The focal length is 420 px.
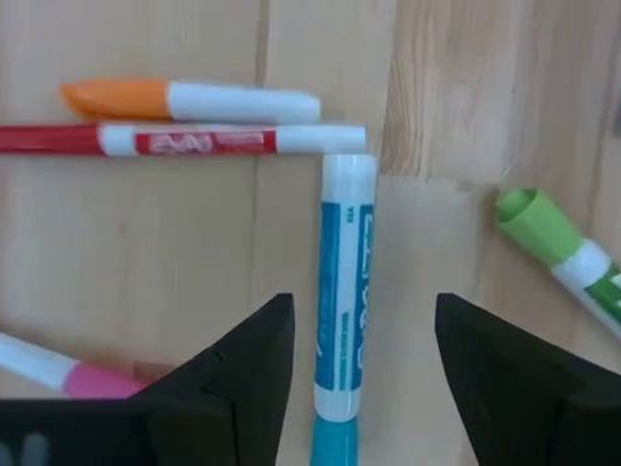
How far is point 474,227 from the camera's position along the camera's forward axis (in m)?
0.15

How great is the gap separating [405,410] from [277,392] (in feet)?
0.31

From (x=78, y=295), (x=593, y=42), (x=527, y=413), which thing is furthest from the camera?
(x=78, y=295)

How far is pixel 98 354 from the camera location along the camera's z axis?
0.537 feet

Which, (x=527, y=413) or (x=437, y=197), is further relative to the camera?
(x=437, y=197)

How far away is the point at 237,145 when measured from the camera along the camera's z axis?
14.4 centimetres

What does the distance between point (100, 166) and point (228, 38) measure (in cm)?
6.5

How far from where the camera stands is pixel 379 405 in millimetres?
160

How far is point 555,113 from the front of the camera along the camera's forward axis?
5.70 inches

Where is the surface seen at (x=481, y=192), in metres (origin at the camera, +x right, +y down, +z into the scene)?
(0.062, -0.015, 0.149)

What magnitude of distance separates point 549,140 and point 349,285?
0.09 meters

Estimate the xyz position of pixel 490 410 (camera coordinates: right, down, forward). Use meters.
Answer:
(0.034, 0.033, 0.077)

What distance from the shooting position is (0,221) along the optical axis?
0.16 meters

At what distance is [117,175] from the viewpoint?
156 mm

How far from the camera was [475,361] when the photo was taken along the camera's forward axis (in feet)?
0.27

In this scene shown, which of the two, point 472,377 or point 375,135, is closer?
point 472,377

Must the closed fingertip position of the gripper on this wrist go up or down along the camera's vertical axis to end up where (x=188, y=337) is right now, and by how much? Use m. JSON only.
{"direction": "down", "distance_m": 0.021}

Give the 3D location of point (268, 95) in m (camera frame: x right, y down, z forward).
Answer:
(-0.014, -0.047, 0.143)

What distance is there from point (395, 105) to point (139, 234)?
0.10 m

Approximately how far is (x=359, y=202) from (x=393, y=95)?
42 mm

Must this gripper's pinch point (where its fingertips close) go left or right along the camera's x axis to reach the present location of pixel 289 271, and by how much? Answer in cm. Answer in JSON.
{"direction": "left", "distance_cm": 2.2}

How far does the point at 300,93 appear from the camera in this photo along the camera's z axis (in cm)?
14.3

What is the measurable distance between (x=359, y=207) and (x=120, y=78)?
97 millimetres

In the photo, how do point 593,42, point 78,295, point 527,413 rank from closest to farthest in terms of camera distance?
1. point 527,413
2. point 593,42
3. point 78,295

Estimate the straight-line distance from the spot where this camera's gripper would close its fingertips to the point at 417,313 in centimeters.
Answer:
5.5

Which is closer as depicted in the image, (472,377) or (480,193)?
(472,377)

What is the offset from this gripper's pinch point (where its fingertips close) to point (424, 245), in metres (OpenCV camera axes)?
(0.028, -0.015, 0.044)
